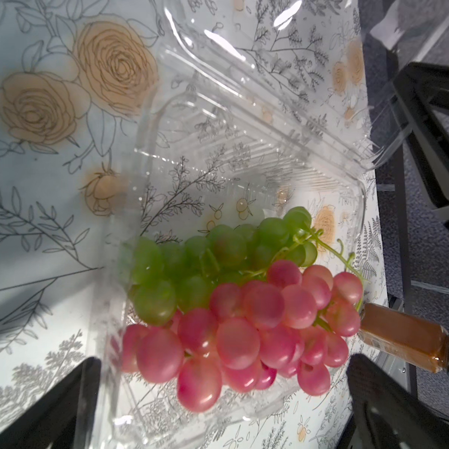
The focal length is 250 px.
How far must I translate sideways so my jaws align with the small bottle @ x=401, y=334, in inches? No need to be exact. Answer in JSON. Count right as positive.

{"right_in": 8}

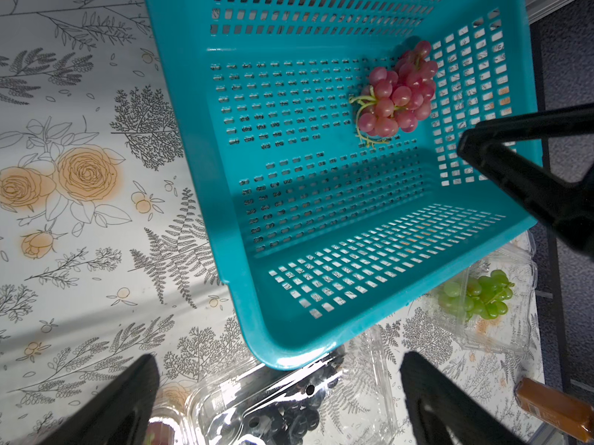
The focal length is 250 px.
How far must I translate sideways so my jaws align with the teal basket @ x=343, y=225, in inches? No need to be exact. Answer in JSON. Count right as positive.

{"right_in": 3}

